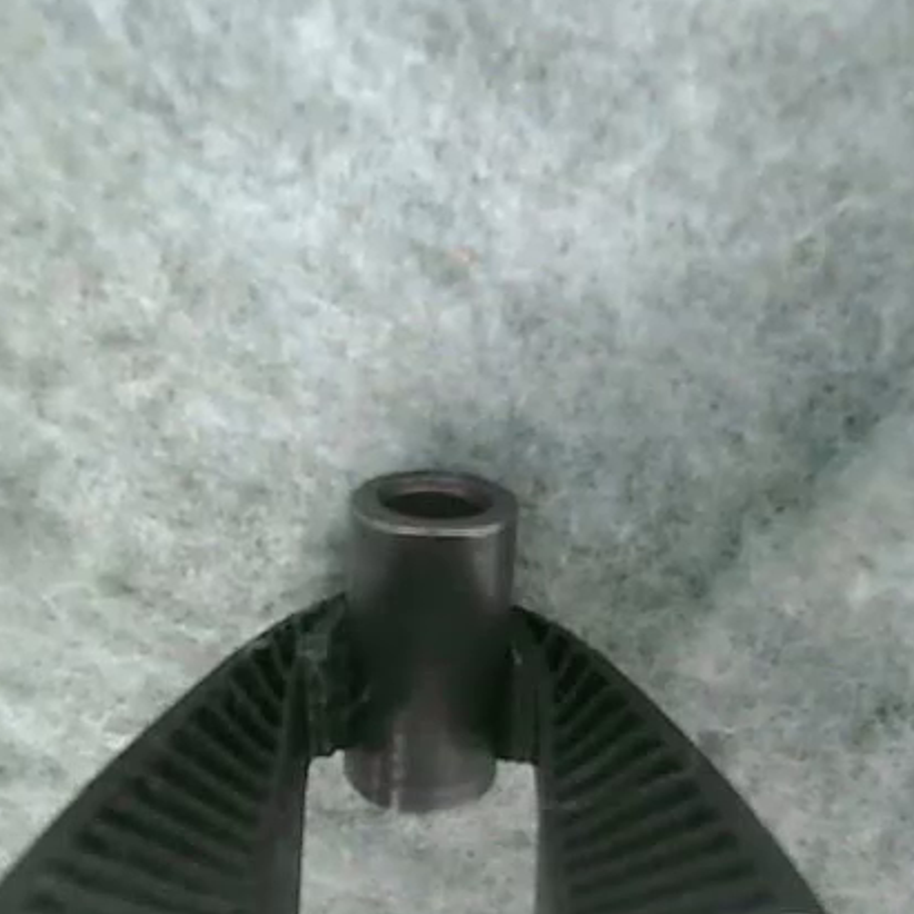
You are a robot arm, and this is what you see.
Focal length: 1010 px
> What depth does the camera see the dark sleeve seen at [428, 603] at?
Options: 10cm | 6cm
10cm
> check: width of the dark sleeve seen at [428, 603] < 4cm?
Options: No | Yes
Yes
> The length of the dark sleeve seen at [428, 603] is what?
Options: 7cm | 4cm | 14cm | 27cm
4cm
